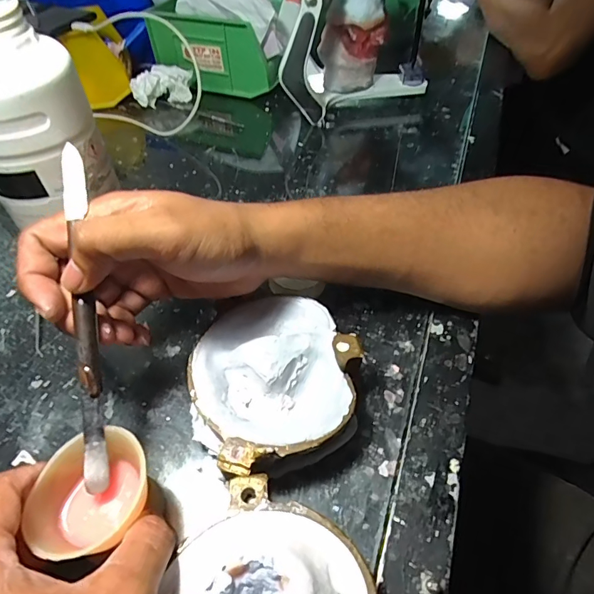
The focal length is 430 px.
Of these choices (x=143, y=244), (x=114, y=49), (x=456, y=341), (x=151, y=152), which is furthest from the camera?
(x=114, y=49)

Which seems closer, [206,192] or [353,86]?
[206,192]

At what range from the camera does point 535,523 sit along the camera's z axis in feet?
1.31

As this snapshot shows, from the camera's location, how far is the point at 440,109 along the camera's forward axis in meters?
0.51

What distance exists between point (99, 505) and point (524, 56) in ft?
2.56

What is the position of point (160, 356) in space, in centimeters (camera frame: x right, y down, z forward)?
(-9.4, 4.1, 29.2)

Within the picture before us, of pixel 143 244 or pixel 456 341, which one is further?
pixel 456 341

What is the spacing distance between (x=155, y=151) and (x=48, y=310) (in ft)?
1.05

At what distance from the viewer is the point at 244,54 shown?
1.708 ft

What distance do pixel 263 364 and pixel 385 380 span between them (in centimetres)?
8.4

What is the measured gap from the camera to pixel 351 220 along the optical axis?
0.26 m

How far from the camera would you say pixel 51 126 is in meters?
0.22

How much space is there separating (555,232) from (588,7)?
20.61 inches

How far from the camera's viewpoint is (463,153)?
44.8 centimetres

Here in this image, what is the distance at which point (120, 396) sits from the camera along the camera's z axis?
0.27m

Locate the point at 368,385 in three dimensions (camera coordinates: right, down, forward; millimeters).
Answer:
(46, 56, 271)

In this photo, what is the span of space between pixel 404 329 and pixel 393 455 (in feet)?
0.29

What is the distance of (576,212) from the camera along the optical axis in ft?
0.89

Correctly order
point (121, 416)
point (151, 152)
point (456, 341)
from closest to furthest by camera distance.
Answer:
point (121, 416) → point (456, 341) → point (151, 152)

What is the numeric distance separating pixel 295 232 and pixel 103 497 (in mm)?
169

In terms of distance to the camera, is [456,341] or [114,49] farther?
[114,49]

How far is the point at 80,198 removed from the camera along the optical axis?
22.3 centimetres

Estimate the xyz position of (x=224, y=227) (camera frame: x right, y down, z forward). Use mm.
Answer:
(-38, -36, 224)
